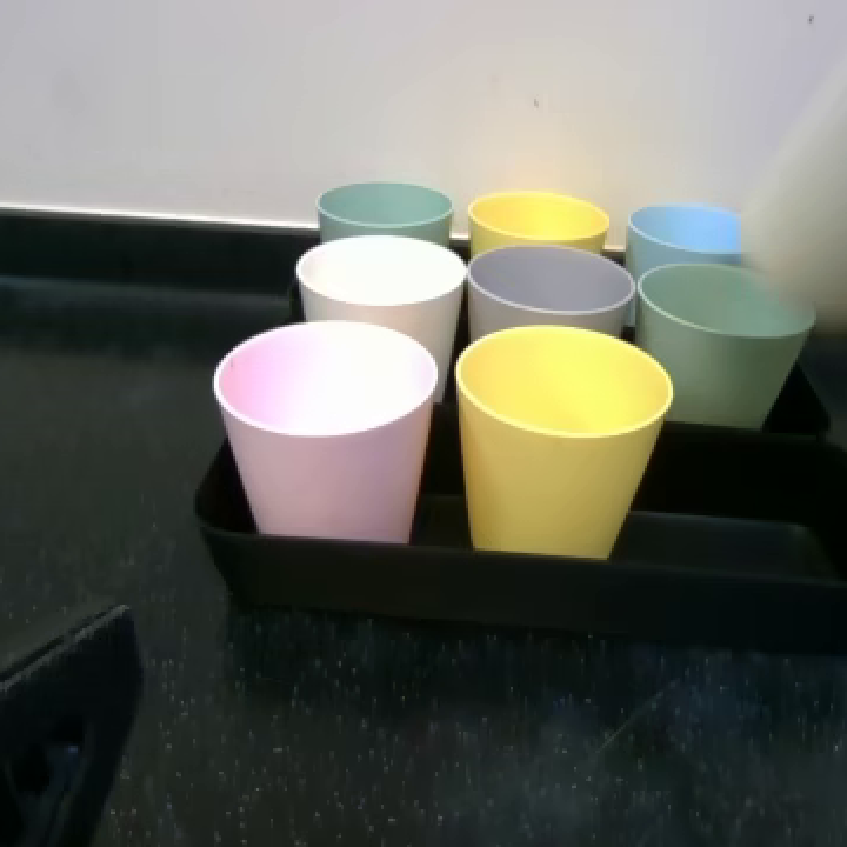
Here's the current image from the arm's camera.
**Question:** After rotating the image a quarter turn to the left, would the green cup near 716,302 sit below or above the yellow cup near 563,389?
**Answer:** above

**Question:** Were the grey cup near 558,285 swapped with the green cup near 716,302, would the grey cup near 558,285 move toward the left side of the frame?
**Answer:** no

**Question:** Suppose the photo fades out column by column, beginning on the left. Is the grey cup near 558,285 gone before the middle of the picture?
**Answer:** no

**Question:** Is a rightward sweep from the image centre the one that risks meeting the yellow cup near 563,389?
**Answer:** yes

